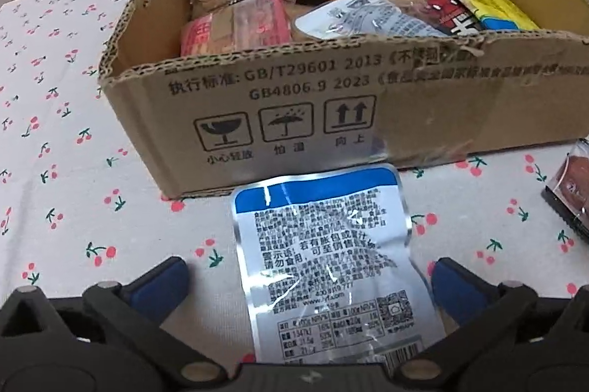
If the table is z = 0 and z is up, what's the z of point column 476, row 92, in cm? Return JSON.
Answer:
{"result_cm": 5.1}
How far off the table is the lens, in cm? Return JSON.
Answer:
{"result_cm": 14.7}
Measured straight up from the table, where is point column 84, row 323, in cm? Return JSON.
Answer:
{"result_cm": 5.8}
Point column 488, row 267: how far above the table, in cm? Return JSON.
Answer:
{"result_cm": 0.0}
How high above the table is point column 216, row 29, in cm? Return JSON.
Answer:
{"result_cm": 4.0}
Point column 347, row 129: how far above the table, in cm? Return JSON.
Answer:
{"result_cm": 3.5}
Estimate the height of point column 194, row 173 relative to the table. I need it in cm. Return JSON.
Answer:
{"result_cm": 2.1}
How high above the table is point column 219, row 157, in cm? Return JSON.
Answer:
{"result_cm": 2.9}
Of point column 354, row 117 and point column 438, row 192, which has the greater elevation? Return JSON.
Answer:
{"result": "point column 354, row 117"}
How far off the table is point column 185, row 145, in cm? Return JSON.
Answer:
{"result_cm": 4.0}
